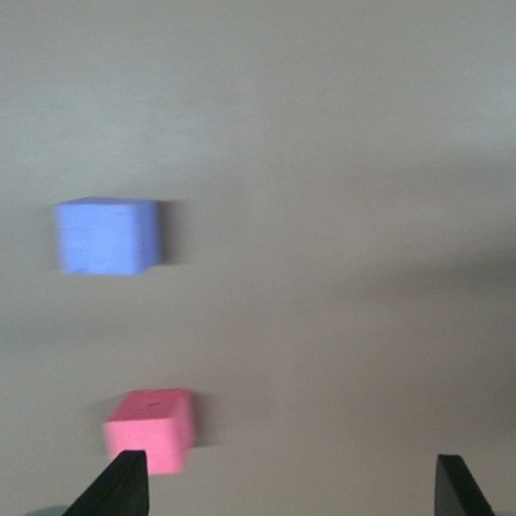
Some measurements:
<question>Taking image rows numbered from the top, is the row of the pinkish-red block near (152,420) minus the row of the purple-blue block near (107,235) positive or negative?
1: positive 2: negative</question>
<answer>1</answer>
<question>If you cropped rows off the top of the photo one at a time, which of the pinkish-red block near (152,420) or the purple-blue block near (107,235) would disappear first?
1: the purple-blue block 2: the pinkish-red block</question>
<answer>1</answer>
